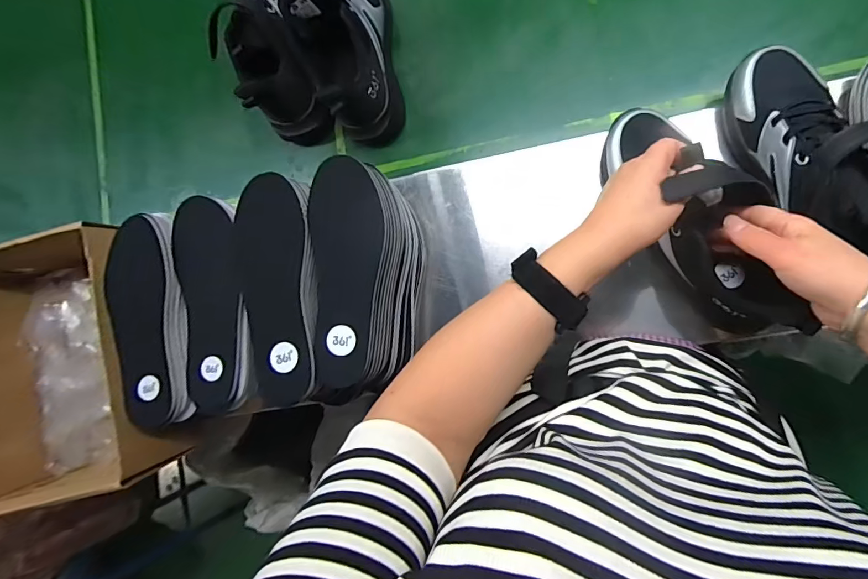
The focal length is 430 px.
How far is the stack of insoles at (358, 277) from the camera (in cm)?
44.1
